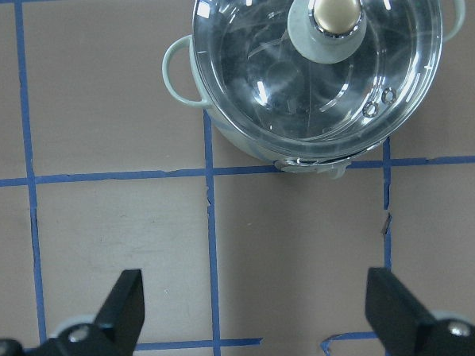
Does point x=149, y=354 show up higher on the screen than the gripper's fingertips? no
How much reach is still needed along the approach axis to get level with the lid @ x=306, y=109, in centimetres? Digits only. 29.8
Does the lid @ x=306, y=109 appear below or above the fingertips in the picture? above
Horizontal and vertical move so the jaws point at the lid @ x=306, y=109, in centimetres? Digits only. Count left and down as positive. [-7.4, -7.3]
